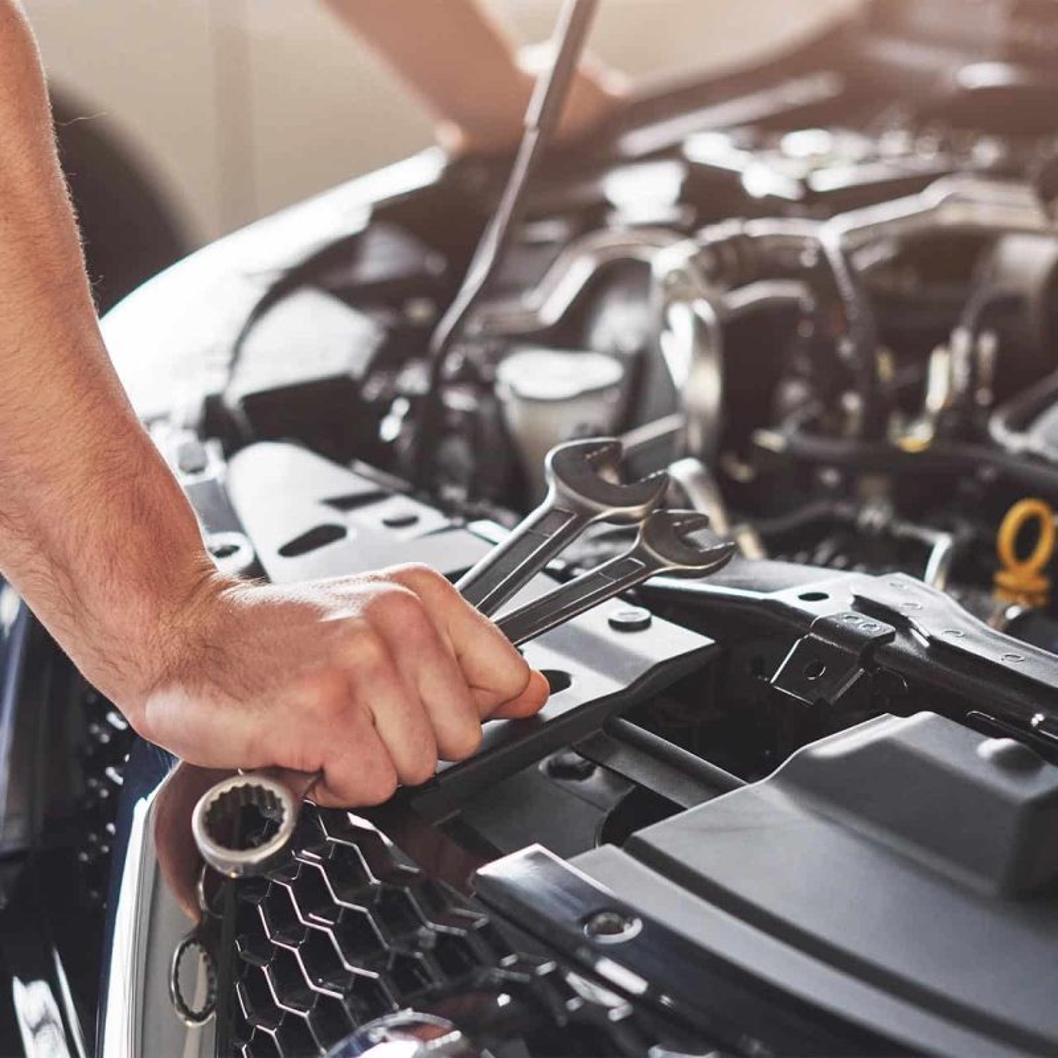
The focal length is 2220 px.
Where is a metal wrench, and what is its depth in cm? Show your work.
Pixel: (478, 589)
Endpoints: (204, 858), (620, 458)
Apparent size = sqrt((620 - 204)^2 + (858 - 458)^2) = 577 px
True size: about 18.5 cm
Distance = focal length * true size / apparent size = 2220 * 18.5 / 577 = 71.2 cm
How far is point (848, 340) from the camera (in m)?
0.931
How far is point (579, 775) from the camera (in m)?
0.656
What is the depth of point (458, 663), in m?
0.638
